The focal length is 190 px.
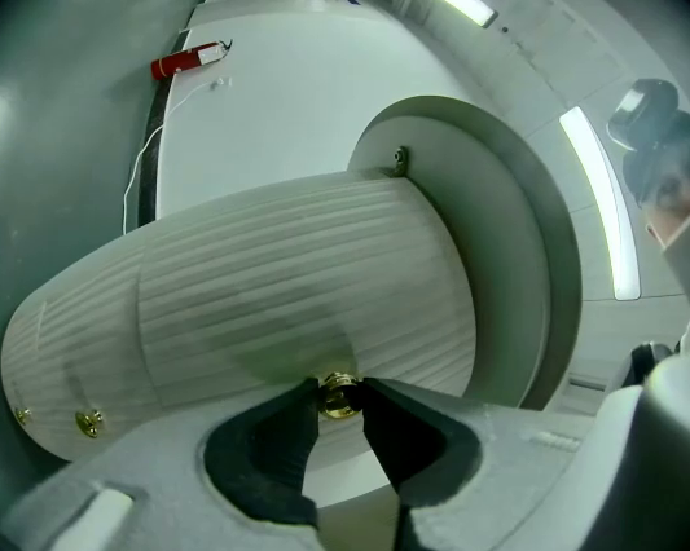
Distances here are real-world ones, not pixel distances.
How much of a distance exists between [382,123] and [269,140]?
0.69 metres

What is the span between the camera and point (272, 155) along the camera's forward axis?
2.267ft

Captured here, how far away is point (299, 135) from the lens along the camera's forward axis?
73.0 cm

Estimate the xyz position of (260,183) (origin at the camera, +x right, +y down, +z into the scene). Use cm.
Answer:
(-31.8, -35.3, 67.4)

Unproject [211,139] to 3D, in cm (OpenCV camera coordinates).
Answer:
(-55.8, -58.1, 63.8)

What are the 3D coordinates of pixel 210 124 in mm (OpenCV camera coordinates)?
(-590, -673, 643)

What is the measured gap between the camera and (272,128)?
2.323ft

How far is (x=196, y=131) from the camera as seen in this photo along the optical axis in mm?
625

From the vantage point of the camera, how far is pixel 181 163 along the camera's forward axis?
0.60m

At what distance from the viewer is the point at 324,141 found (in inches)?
29.49

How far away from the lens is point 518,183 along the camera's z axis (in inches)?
4.29

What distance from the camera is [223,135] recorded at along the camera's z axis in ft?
2.15

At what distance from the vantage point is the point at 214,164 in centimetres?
63.0
